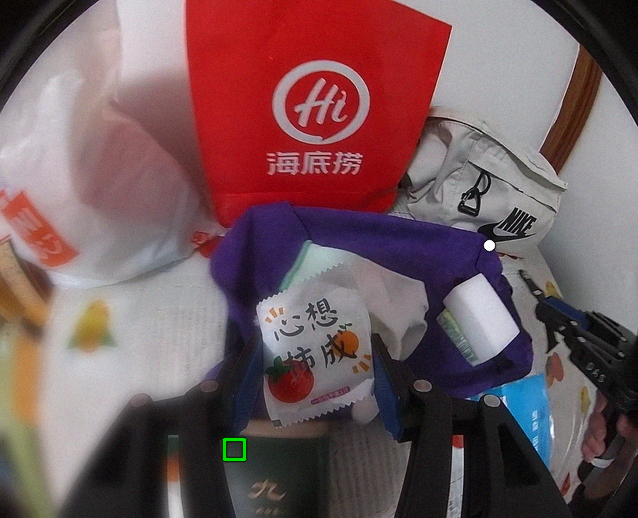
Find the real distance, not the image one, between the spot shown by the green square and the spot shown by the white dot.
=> About 37.9 cm apart.
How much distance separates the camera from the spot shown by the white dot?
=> That's 28.9 cm.
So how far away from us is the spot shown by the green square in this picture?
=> It's 11.6 cm away.
